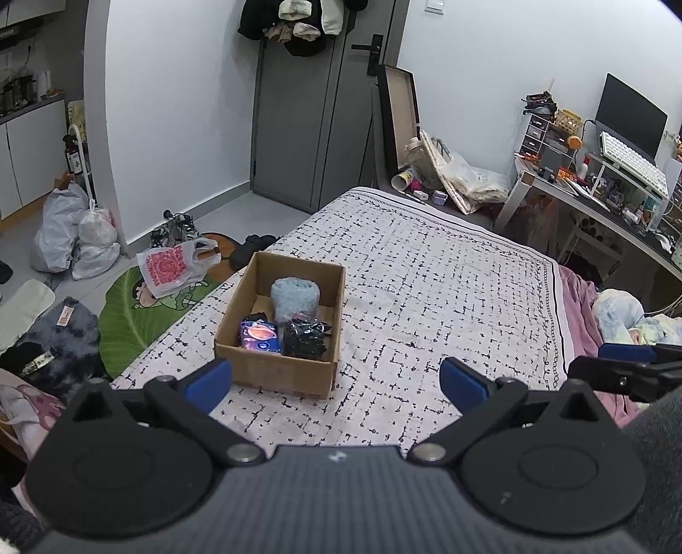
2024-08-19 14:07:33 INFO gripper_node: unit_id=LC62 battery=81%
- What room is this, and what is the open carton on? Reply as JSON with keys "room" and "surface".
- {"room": "bedroom", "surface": "bed"}
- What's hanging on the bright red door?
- The door is grey; clothes hang on it.
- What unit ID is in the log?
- LC62
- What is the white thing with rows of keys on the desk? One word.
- Keyboard
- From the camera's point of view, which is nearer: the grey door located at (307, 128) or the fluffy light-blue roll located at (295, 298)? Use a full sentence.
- Of the grey door located at (307, 128) and the fluffy light-blue roll located at (295, 298), nearest the camera position is the fluffy light-blue roll.
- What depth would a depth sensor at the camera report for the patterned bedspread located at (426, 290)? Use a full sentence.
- Along the camera's viewing axis, the patterned bedspread located at (426, 290) is 65 cm out.
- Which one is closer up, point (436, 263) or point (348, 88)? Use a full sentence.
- For point (436, 263) versus point (348, 88), closer to the camera is point (436, 263).
